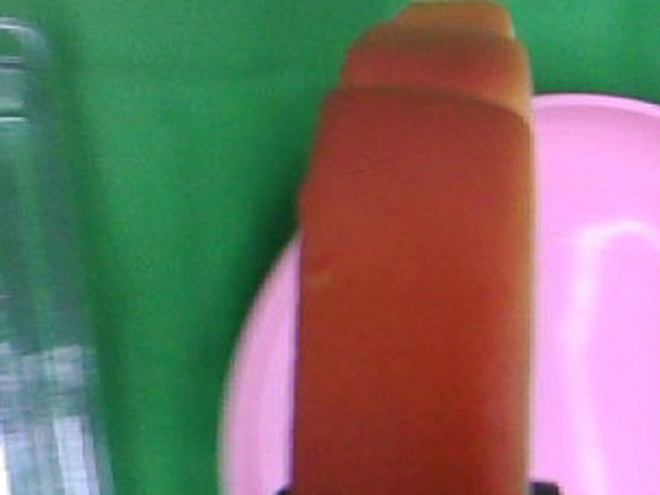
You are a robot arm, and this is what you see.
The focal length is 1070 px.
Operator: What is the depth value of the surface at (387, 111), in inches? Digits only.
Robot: 3.2
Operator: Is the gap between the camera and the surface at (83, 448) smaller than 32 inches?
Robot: yes
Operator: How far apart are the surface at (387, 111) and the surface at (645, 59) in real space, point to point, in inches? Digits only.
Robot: 12.3
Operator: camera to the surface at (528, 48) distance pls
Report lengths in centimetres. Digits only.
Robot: 36.2
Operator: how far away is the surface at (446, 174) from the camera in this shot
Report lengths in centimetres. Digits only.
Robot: 7.7
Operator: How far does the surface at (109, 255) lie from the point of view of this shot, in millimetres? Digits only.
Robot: 338
